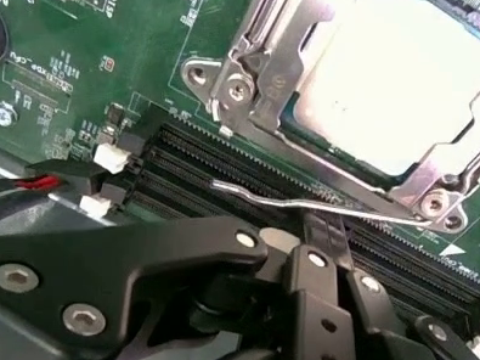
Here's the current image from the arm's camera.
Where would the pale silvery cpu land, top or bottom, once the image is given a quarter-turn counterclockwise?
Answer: top
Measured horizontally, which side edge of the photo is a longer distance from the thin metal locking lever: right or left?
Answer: left
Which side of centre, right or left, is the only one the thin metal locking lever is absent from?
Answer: left
